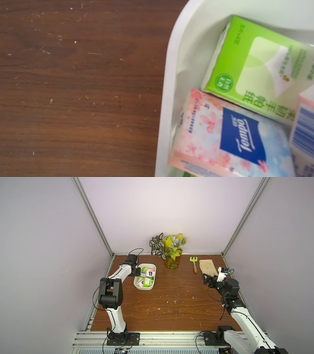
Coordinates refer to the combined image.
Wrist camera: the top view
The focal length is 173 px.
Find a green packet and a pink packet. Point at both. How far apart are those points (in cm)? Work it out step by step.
Green packet: at (264, 69), depth ≈ 13.1 cm
Pink packet: at (237, 146), depth ≈ 11.3 cm
Difference across the image ≈ 5.7 cm
Depth difference = 13.1 - 11.3 = 1.8 cm
Straight-line distance = sqrt(difference across the image^2 + depth difference^2) = sqrt(5.7^2 + 1.8^2) = 6.0 cm
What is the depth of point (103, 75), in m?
0.157
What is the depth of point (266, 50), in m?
0.131
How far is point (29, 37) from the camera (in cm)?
16.0
